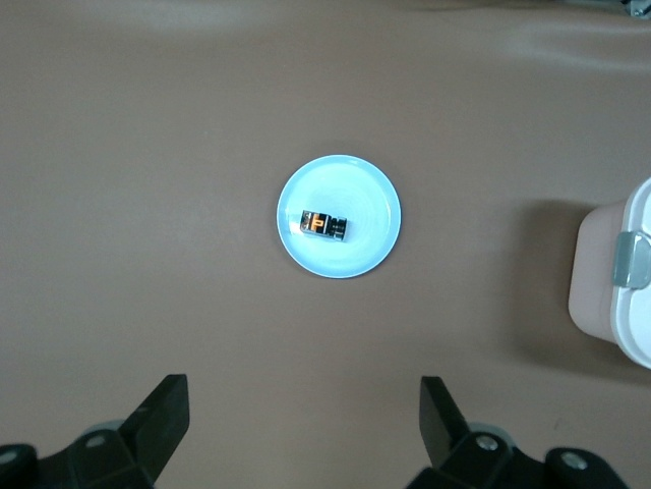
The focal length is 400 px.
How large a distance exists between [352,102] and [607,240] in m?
0.407

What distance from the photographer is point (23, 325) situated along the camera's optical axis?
1.972ft

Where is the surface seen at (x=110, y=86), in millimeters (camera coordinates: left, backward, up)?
(347, -621, 258)

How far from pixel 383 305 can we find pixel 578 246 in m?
0.303

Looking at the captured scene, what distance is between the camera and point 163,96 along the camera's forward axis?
62.0 cm

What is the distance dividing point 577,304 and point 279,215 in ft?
1.489

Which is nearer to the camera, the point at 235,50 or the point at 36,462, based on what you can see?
the point at 36,462

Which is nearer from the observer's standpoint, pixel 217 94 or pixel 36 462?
pixel 36 462

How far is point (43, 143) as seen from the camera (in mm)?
617

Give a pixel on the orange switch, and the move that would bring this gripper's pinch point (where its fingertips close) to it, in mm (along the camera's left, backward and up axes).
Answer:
(326,224), offset (-6, -405, 97)

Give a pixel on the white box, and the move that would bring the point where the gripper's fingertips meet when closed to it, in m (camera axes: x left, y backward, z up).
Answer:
[623,273], offset (-0.349, -0.285, 0.034)

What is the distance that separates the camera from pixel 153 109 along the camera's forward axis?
61.9 cm

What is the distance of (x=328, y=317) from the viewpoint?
23.69 inches

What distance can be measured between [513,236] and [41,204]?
2.418 ft

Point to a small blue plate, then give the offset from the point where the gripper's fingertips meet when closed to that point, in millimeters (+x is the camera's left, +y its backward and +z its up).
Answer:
(368, 192), offset (-71, -440, 149)

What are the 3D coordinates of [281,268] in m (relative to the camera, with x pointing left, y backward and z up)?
(0.073, -0.606, -0.030)

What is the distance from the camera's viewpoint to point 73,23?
0.626 meters

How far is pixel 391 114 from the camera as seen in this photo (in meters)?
0.618

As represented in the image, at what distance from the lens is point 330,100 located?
619mm
